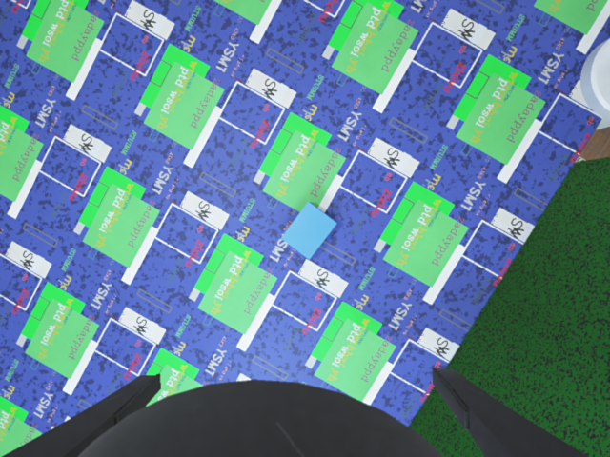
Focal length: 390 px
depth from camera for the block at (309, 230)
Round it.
0.42 m from the camera.

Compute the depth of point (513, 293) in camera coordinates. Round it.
It's about 0.96 m away.

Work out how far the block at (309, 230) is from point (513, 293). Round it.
The distance is about 0.76 m.

